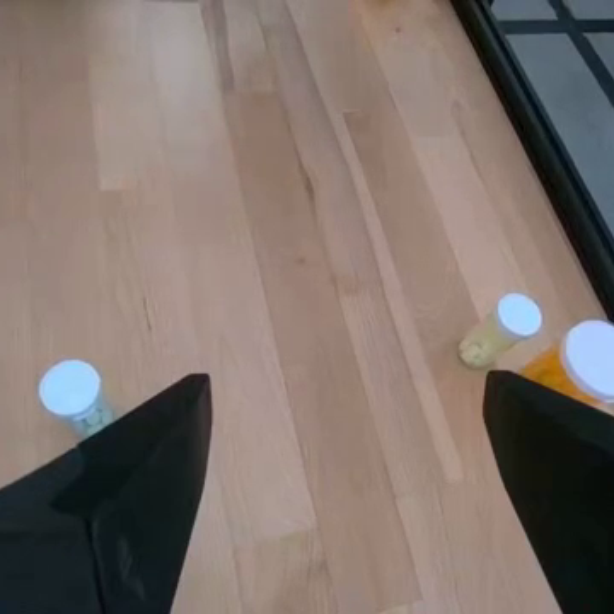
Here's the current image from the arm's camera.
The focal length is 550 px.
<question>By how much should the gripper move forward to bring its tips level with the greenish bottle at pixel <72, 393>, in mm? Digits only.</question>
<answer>125</answer>
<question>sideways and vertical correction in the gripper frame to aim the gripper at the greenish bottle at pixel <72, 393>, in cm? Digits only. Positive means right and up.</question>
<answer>-12.0, -7.1</answer>
